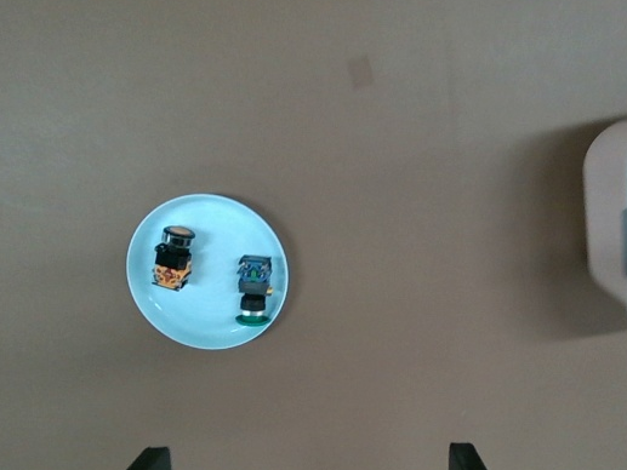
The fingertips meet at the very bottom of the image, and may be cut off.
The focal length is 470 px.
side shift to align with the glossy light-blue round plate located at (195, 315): 7 inches to the left.
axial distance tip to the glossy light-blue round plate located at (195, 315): 16 inches.
